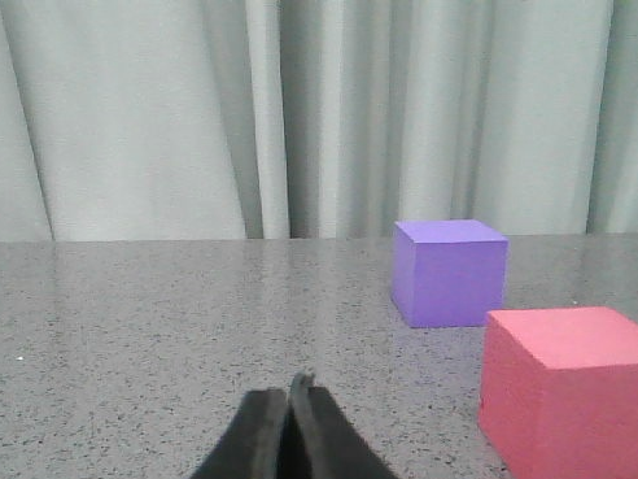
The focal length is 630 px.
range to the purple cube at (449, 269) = 415 mm
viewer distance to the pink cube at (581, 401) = 242 mm
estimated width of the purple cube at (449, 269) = 80 mm
